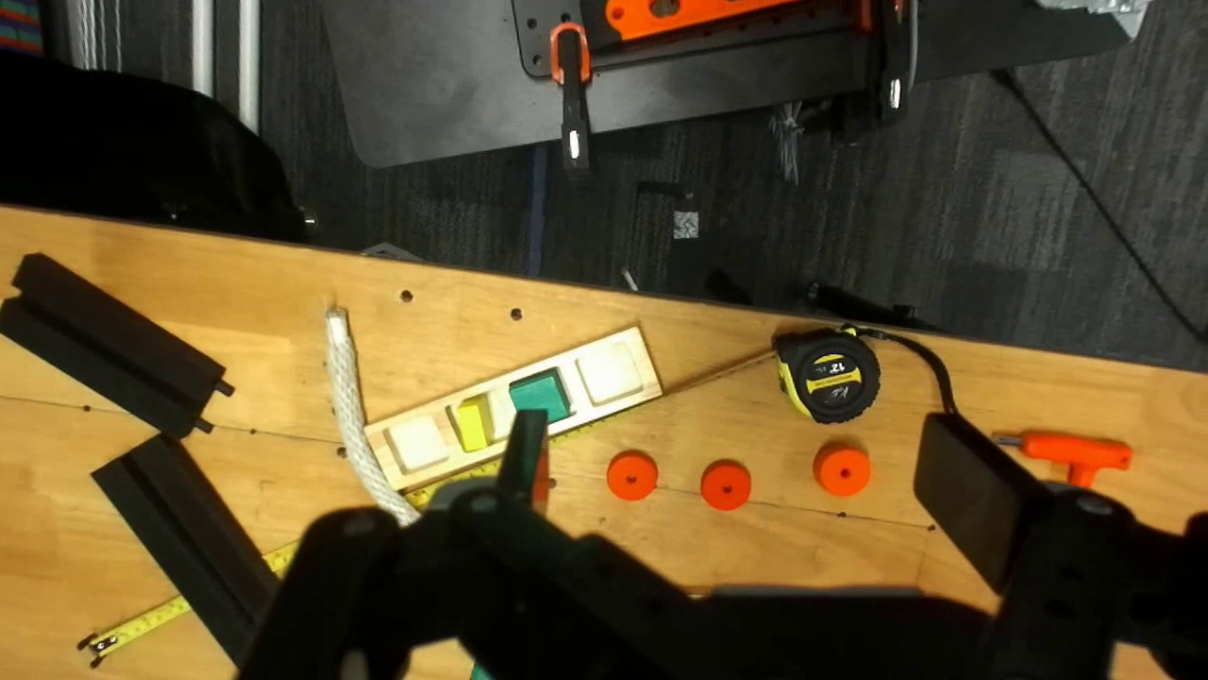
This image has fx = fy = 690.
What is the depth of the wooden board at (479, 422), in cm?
50.4
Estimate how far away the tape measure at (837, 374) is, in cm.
44.9
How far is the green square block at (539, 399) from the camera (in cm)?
48.7
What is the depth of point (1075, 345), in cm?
137.5
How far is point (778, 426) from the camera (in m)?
0.507
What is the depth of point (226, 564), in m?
0.528
